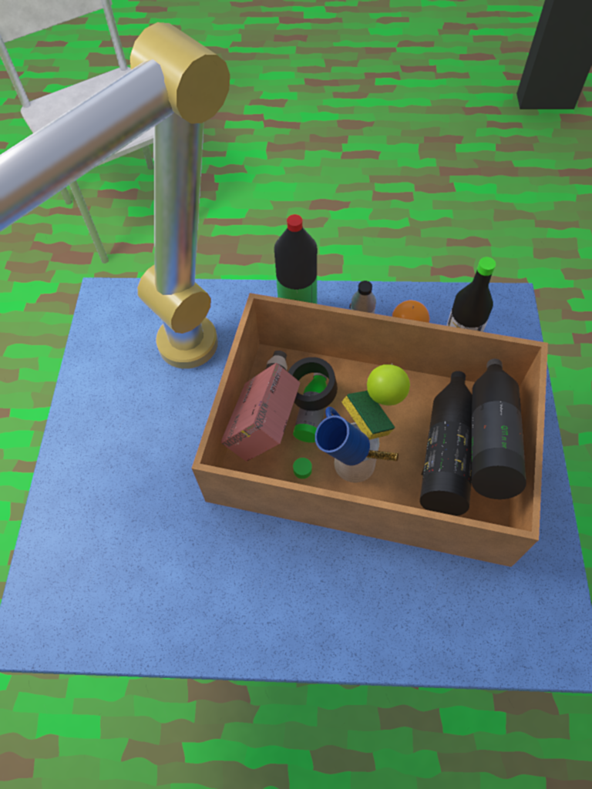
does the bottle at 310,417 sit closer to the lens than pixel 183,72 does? No
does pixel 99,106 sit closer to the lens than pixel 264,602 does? Yes
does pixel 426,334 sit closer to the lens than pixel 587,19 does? Yes
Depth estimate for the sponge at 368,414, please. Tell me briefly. Approximately 1.22 meters.
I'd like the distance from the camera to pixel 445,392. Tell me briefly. 1.28 meters, roughly.
